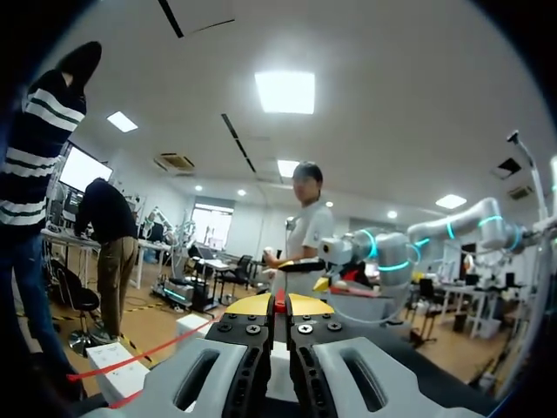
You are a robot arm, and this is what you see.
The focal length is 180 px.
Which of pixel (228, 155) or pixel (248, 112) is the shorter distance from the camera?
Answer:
pixel (248, 112)
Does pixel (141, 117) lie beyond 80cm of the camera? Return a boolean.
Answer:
true
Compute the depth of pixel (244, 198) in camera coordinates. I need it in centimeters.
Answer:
approximately 501cm
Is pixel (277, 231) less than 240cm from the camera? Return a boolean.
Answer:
false
